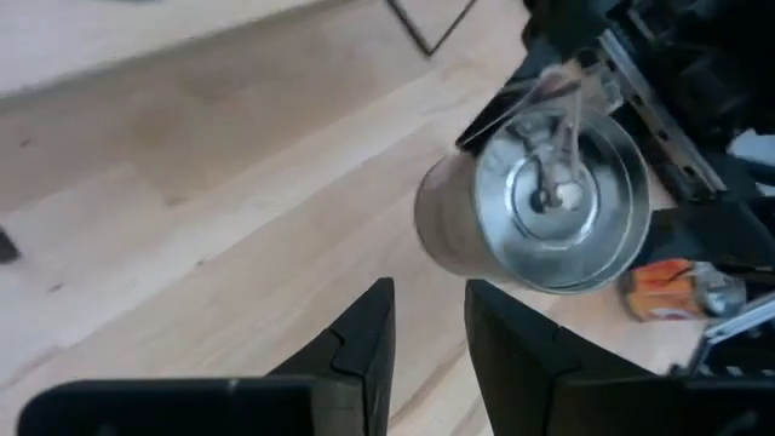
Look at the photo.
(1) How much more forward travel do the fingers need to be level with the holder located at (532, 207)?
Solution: about 0.059 meters
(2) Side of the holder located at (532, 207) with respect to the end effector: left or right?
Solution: right
